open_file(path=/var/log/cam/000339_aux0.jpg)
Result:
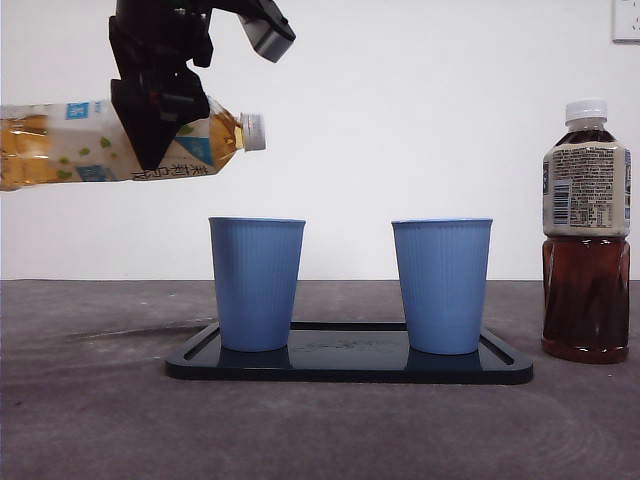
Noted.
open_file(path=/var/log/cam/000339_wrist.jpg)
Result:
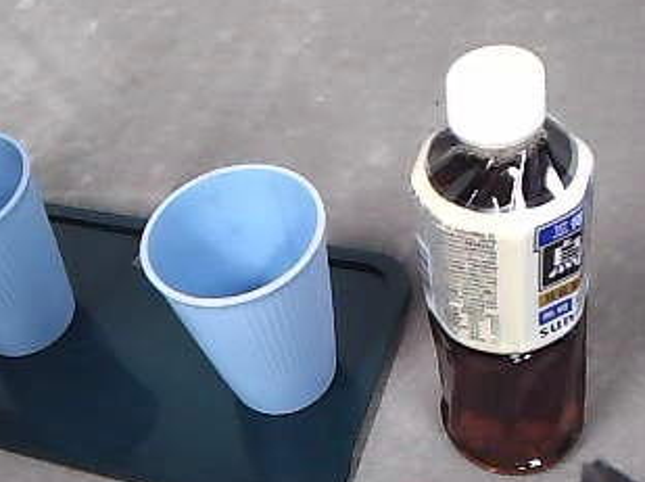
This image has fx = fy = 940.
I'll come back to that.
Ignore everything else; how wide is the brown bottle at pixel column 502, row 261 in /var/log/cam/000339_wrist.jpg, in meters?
0.058 meters
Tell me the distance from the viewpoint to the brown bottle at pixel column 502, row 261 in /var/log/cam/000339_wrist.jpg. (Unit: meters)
0.317 meters
